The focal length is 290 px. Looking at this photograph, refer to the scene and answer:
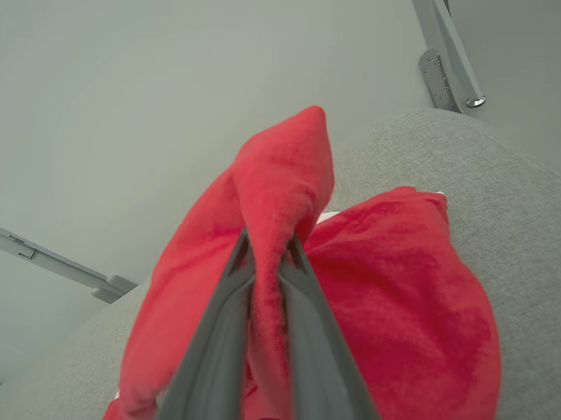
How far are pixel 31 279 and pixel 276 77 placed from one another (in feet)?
2.694

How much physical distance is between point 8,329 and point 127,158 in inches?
32.69

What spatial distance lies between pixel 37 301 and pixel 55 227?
34.1cm

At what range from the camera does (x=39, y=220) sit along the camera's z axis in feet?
1.978

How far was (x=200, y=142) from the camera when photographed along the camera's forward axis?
1.809ft

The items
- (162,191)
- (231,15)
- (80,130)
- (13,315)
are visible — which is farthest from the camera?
(13,315)

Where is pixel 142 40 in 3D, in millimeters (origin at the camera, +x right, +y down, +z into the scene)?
(-203, -253, 407)

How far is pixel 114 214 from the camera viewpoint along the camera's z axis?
63.6cm

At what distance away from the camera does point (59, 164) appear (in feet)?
1.704

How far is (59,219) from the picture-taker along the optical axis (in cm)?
61.2

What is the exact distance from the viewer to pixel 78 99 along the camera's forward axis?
1.463 ft

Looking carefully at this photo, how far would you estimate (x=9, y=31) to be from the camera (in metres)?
0.358

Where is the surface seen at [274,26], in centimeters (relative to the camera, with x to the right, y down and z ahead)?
(-0.9, -28.0, 43.5)

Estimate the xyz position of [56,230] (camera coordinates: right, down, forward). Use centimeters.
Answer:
(-52.9, 4.9, 63.5)

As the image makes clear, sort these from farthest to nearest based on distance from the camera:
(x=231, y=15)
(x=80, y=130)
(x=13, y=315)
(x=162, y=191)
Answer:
(x=13, y=315), (x=162, y=191), (x=80, y=130), (x=231, y=15)

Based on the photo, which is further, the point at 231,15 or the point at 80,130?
the point at 80,130

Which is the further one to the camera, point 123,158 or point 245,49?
point 123,158

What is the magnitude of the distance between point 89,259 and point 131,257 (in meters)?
0.108

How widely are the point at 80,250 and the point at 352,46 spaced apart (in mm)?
762

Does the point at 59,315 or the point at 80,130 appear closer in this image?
the point at 80,130

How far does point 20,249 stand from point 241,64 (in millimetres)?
690

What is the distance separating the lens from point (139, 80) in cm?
44.6

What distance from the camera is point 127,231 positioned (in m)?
0.680
